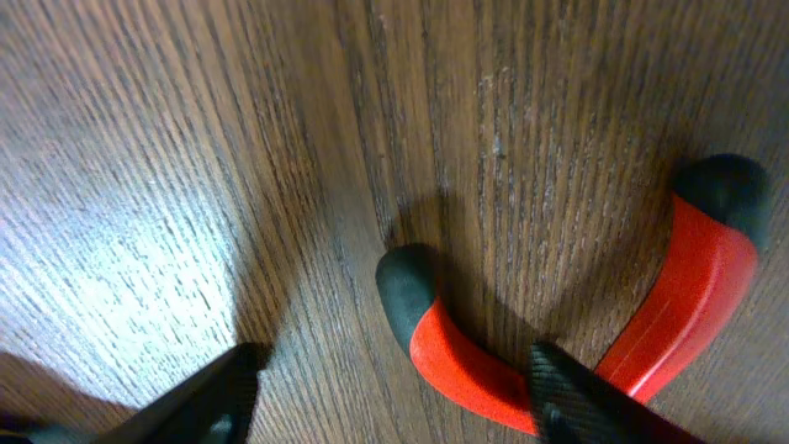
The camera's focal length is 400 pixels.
fingertip-to-red-handled pliers lateral offset: 5.6 centimetres to the right
Wrist camera up/down from the gripper axis toward the red-handled pliers: up
